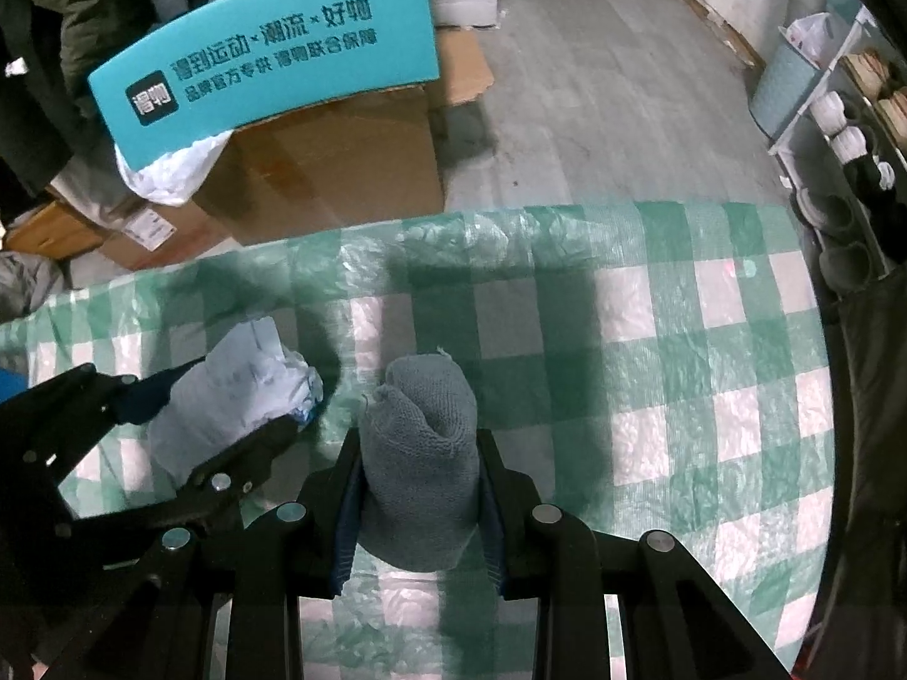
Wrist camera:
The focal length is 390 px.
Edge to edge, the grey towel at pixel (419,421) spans 3 cm.
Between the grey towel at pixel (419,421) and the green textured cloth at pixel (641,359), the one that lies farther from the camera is the green textured cloth.
